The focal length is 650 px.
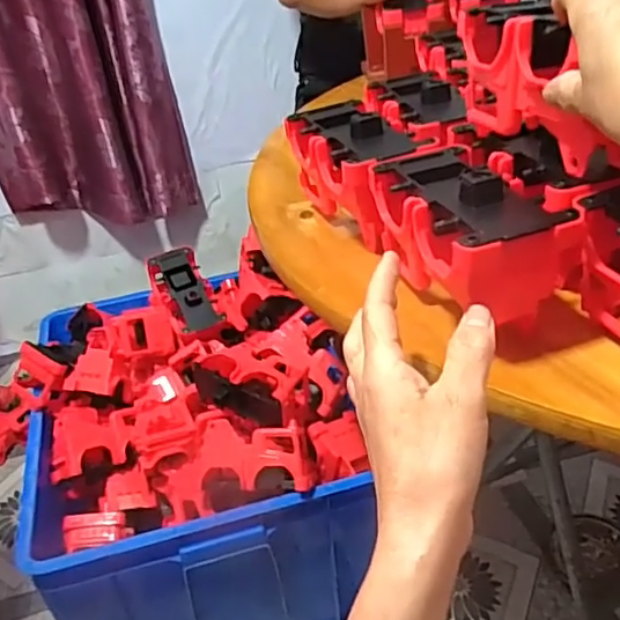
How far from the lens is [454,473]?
0.909 ft

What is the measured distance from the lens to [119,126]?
138.1cm

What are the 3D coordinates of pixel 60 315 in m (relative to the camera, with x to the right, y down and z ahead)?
(-0.455, 0.009, 1.188)

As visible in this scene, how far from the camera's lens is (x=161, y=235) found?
1.579 m

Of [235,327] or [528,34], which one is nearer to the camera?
[528,34]

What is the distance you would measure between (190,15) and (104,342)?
30.28 inches

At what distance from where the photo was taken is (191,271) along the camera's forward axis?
3.419 feet

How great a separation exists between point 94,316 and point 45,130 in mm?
442

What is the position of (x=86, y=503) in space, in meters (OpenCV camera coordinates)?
(-0.350, 0.303, 1.020)

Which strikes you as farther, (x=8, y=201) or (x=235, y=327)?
(x=8, y=201)

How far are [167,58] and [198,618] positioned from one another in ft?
3.645

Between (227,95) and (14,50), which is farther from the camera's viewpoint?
(227,95)

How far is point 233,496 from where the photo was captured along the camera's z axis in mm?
910

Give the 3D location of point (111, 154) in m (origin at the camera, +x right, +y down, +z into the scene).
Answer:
(-0.419, -0.328, 1.375)

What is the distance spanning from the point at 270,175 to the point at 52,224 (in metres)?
0.957

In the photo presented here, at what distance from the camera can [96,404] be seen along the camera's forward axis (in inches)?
39.56

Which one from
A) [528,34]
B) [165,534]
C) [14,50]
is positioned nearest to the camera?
[528,34]

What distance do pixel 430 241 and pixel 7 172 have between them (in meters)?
1.274

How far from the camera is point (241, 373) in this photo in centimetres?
86.3

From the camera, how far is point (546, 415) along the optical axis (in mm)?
382

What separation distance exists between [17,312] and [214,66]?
76.3 centimetres

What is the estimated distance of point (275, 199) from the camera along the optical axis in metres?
0.658

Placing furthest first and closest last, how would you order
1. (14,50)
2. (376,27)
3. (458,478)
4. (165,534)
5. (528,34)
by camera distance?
(14,50)
(376,27)
(165,534)
(528,34)
(458,478)
